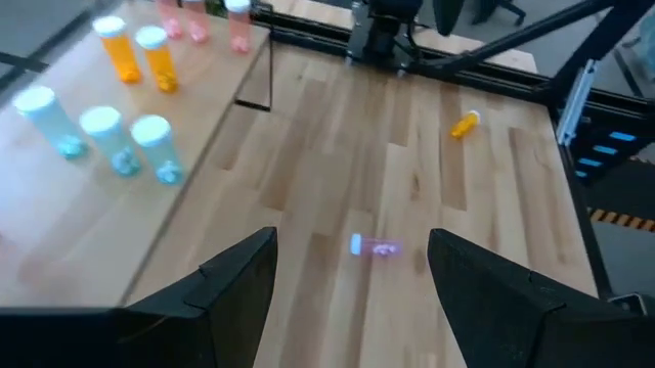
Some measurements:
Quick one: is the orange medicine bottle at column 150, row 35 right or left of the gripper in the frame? left
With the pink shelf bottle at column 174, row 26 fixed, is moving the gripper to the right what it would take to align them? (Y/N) N
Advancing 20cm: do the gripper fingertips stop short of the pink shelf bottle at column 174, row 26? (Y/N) Y
